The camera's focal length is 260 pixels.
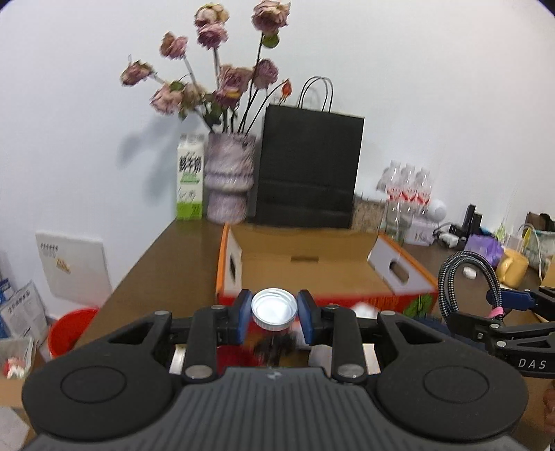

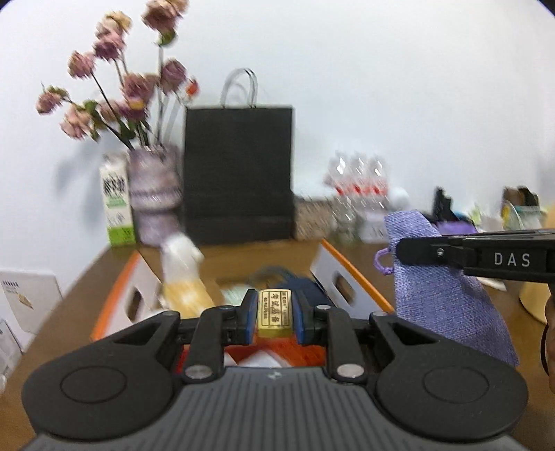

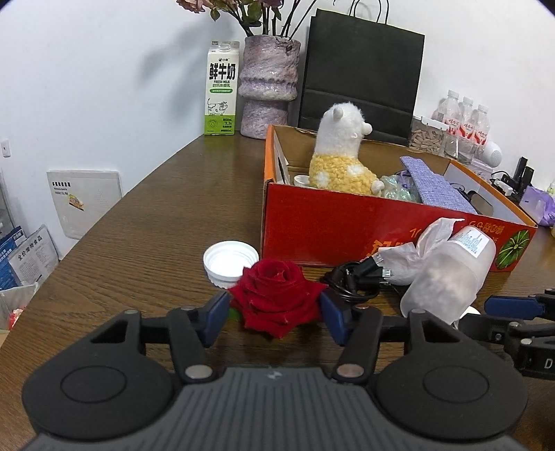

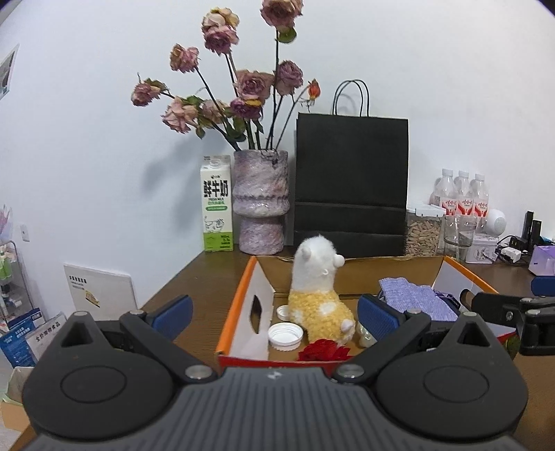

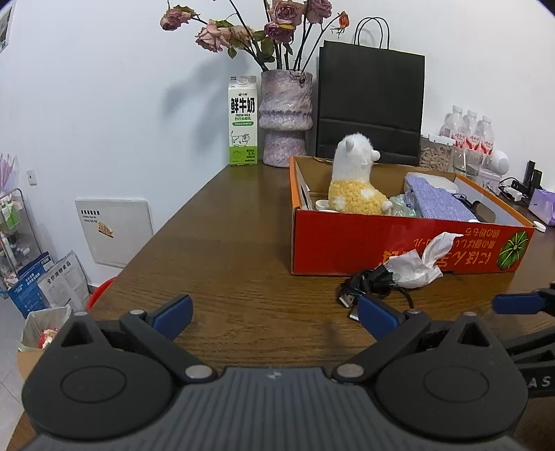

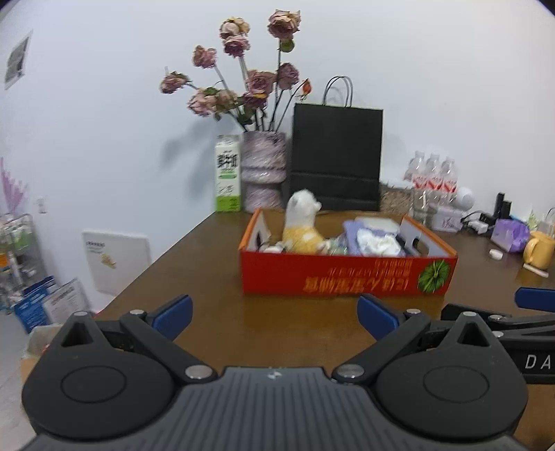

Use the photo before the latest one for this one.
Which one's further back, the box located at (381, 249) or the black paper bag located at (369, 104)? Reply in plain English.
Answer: The black paper bag sits farther back.
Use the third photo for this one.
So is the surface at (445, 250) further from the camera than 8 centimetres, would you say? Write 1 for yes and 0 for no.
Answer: 1
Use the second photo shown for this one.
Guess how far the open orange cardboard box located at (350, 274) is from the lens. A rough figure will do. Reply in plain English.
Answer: 37 centimetres from the camera.
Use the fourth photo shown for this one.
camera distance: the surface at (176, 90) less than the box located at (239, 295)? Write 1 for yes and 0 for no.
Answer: 0
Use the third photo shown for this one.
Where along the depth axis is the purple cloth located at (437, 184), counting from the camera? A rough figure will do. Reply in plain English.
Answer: It's roughly 26 centimetres from the lens.
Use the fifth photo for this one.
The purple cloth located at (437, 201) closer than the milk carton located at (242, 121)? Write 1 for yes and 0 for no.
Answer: 1
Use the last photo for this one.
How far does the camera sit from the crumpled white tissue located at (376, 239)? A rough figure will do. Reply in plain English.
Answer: Roughly 39 centimetres.
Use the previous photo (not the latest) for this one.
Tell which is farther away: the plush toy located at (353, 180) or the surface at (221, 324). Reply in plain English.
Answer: It would be the plush toy located at (353, 180).
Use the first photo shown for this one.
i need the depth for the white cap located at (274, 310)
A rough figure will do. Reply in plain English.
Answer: That's 14 centimetres.
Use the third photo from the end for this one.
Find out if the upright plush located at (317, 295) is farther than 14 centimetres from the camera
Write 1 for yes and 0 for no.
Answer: 1
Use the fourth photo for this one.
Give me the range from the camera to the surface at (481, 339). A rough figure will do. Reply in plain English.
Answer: 7 centimetres from the camera.
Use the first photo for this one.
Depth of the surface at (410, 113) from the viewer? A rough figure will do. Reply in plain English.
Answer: I'd estimate 70 centimetres.
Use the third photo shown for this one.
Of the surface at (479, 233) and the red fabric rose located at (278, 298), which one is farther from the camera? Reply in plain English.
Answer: The surface at (479, 233) is further.
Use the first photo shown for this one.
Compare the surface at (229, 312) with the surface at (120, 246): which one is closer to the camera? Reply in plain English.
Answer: The surface at (229, 312) is closer.
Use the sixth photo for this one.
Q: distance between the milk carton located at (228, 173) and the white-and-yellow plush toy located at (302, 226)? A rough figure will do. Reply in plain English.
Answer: approx 38 centimetres
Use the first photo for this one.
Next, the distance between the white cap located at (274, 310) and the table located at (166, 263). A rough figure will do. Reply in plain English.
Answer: It comes to 39 centimetres.
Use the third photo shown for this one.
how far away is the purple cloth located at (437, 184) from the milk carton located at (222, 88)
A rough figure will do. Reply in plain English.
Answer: Just about 49 centimetres.
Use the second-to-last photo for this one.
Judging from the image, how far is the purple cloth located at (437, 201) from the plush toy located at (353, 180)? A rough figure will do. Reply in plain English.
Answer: Somewhere around 12 centimetres.
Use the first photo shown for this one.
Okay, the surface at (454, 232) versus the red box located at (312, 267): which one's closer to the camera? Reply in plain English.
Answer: Pretty sure it's the red box located at (312, 267).
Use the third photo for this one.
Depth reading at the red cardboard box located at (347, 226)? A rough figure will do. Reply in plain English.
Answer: 19 centimetres, roughly.
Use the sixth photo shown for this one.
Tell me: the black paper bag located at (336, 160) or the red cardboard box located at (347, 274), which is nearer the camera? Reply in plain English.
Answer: The red cardboard box, it seems.
